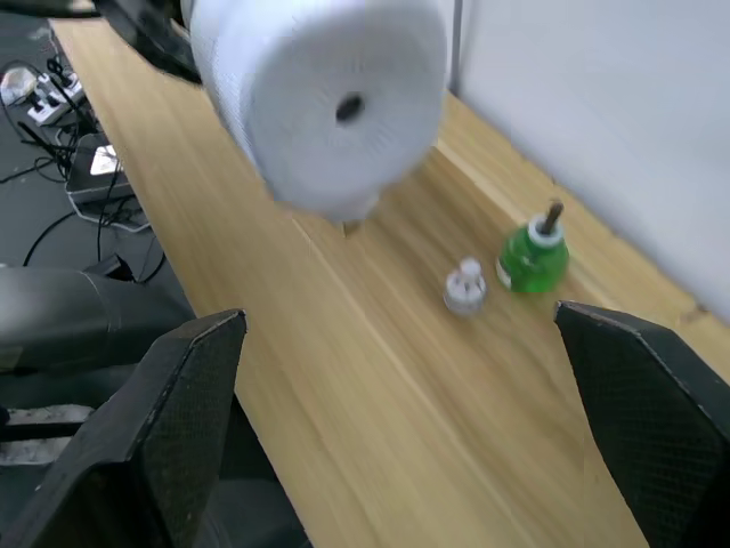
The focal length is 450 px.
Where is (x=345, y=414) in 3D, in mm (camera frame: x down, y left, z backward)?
(98, 13, -307)

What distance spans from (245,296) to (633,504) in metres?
0.31

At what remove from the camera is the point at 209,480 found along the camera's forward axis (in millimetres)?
77

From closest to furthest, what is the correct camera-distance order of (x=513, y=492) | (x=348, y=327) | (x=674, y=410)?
(x=674, y=410)
(x=513, y=492)
(x=348, y=327)

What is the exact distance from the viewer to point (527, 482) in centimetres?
28.0

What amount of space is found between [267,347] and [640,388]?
287 millimetres

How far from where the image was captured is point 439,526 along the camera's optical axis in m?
0.27

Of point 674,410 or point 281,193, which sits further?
point 281,193

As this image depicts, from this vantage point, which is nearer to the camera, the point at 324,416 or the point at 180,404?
the point at 180,404

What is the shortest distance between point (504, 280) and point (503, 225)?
0.177ft

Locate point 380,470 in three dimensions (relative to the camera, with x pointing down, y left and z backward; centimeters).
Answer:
(12.9, -1.1, -29.0)

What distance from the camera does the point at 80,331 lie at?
1.431 ft

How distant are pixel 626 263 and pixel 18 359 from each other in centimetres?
51.4

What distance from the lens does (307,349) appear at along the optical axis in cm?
33.0

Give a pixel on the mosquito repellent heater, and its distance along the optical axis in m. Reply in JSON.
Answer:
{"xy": [324, 98], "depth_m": 0.100}

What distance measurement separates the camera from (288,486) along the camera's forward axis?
287 mm

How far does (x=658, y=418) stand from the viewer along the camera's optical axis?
69 millimetres

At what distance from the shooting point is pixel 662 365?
0.07 m
